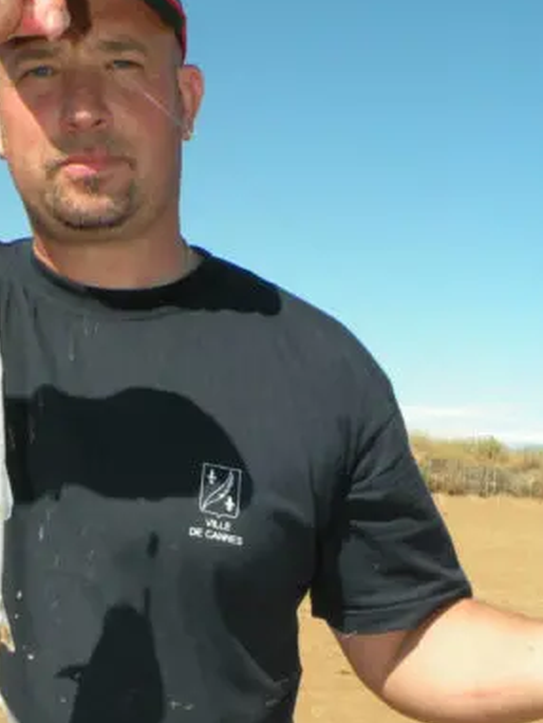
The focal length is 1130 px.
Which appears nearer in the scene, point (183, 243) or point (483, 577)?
point (183, 243)

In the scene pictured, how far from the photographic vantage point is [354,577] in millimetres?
2399

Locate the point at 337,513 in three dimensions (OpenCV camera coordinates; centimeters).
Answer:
(14, 32, 236)

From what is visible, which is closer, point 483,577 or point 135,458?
point 135,458

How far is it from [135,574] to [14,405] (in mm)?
395

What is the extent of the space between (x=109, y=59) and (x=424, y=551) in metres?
1.21

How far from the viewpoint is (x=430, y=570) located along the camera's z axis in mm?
2447

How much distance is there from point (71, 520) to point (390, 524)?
703mm

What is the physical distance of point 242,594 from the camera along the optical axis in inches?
84.0

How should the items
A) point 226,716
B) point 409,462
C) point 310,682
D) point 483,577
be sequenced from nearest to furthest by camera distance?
1. point 226,716
2. point 409,462
3. point 310,682
4. point 483,577

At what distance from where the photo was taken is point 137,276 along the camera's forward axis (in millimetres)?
2340

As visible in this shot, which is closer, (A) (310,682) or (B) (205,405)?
(B) (205,405)

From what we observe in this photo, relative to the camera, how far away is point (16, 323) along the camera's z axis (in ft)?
7.24

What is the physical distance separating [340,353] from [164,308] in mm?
388

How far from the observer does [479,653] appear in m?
2.40

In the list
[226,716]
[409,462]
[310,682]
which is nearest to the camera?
[226,716]

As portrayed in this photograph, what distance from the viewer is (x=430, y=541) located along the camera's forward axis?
8.03ft

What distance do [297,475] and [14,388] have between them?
58cm

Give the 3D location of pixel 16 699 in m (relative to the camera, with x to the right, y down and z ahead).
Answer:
(-0.46, 0.61, 1.96)

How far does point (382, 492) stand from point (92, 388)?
645 mm

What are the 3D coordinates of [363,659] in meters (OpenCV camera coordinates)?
(0.21, 0.67, 2.54)

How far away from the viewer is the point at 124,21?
240cm

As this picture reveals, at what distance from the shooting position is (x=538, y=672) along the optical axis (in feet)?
7.62
